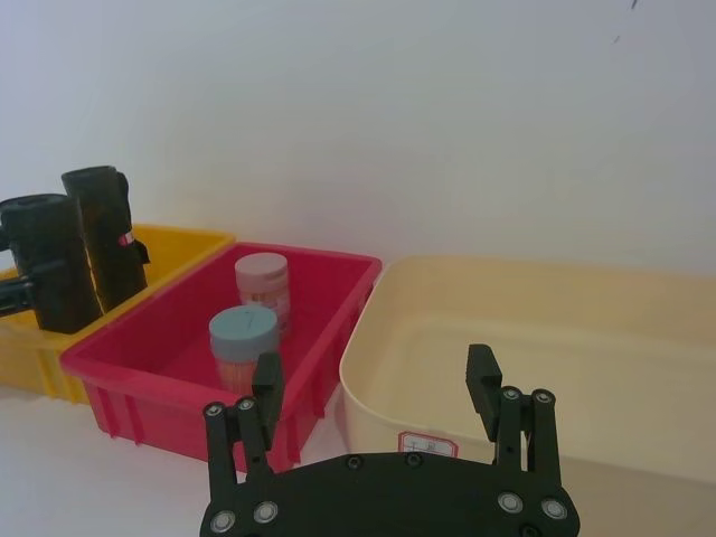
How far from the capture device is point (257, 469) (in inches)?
4.91

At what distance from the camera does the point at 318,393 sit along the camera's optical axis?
1.083 feet

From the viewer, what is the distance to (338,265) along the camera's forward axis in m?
0.467

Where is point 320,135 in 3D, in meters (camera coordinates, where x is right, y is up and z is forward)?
(-0.044, 0.148, 0.488)

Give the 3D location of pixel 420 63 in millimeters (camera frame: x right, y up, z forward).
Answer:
(59, 201, 427)

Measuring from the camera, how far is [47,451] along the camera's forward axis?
321 mm

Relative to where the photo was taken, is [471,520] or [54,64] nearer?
[471,520]

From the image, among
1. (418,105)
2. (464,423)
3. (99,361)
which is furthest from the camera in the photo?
(418,105)

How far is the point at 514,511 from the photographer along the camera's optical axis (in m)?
0.100

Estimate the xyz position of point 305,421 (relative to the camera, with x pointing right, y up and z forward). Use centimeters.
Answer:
(-3.9, -11.2, 32.1)

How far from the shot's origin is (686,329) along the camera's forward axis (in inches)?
16.36

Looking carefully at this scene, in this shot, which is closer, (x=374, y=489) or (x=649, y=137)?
(x=374, y=489)

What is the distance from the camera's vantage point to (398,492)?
10.6 cm

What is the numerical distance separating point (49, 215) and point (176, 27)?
0.910 ft

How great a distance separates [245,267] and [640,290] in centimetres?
37.5

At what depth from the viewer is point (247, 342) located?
0.307m

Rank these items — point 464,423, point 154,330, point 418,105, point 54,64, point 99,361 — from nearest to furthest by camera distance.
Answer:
point 99,361
point 464,423
point 154,330
point 418,105
point 54,64

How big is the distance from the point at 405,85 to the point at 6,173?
2.053 feet

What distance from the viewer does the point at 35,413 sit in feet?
1.161

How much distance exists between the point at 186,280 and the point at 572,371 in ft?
1.215

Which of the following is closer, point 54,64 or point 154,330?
point 154,330

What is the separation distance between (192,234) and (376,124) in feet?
0.829

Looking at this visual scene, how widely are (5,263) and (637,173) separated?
2.574 ft
